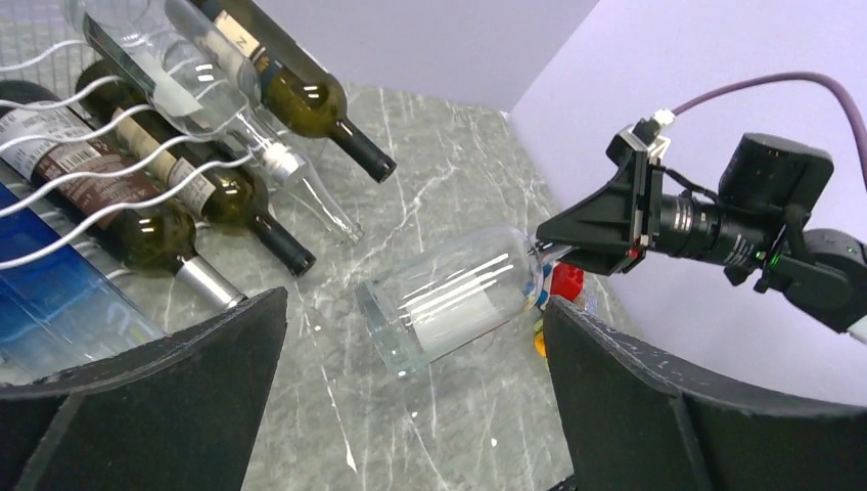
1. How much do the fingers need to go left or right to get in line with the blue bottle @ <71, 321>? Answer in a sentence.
It comes to 254 millimetres to the left.
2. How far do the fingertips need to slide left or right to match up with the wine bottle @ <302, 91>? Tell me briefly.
130 millimetres to the left, approximately.
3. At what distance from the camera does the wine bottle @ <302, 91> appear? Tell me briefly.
Estimated at 447 millimetres.
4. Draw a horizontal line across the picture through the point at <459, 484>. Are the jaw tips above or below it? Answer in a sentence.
The jaw tips appear above the point at <459, 484> in the picture.
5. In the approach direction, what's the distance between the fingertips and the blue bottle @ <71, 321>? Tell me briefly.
About 74 millimetres along the axis.
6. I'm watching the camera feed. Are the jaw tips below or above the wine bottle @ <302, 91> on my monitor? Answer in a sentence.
In the photo, the jaw tips are below the wine bottle @ <302, 91>.
